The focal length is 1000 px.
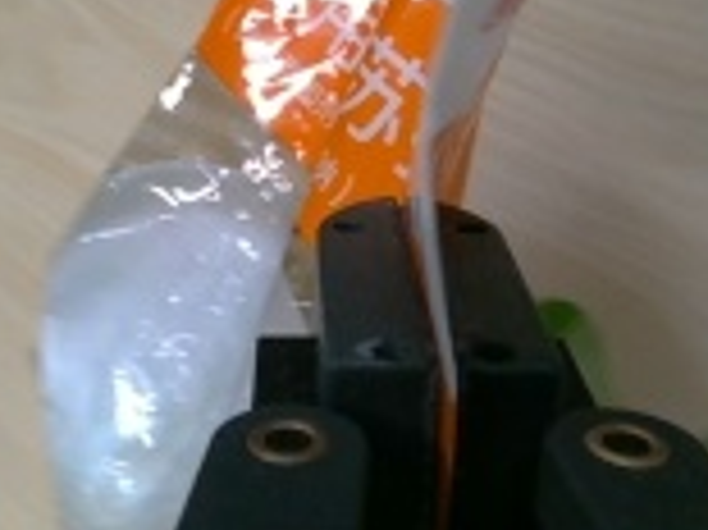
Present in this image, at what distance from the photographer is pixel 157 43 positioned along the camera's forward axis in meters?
0.284

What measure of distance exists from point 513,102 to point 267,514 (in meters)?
0.179

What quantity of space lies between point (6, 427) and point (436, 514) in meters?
0.178

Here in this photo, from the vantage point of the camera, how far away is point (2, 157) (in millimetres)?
281

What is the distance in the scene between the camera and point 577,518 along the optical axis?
0.216 ft

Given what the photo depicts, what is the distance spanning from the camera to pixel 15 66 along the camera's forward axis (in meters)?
0.302

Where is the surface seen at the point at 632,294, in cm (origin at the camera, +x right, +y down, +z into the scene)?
(5.4, 0.5, 19.6)

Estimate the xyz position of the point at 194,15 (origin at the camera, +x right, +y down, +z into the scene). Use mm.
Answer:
(-47, -73, 284)

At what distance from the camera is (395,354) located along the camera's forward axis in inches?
3.05

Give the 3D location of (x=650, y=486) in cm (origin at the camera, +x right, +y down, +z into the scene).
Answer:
(1.9, 1.4, 6.7)

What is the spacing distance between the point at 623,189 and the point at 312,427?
150 millimetres

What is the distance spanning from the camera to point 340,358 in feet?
0.249

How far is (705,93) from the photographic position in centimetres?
21.3

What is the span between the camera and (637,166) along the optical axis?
21.0cm

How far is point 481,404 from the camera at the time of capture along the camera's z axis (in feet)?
0.248

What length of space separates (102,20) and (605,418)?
10.14 inches

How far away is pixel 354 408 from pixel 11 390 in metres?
0.182
